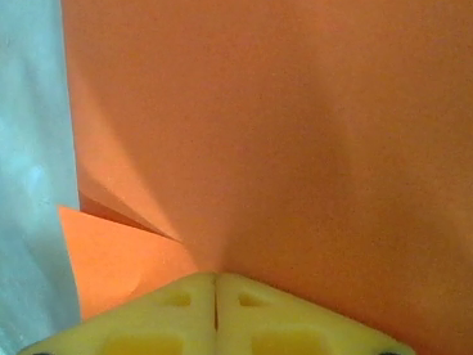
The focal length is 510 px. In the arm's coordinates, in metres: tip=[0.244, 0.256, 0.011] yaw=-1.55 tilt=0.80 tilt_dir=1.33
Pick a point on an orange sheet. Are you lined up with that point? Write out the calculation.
Orange sheet: at (343, 13)
Spot straight below the gripper: (223, 294)
Error right in the picture ~ 0.022 m
Error up in the picture ~ 0.053 m
Picture right, in the arm's axes = (cos(yaw), sin(yaw)) = (cos(-1.55), sin(-1.55)) = (0.021, -1.000)
Picture up, in the arm's axes = (-sin(yaw), cos(yaw)) = (1.000, 0.021)
Move = error right * picture right + error up * picture up = 0.022 * (0.021, -1.000) + 0.053 * (1.000, 0.021) = (0.053, -0.021) m
New position = tip + move = (0.244, 0.256) + (0.053, -0.021) = (0.297, 0.235) m
Length of the move = sqrt(0.053**2 + (-0.021)**2) = 0.057 m
Lined up (within 0.02 m)? 0.057 >= 0.02, so no
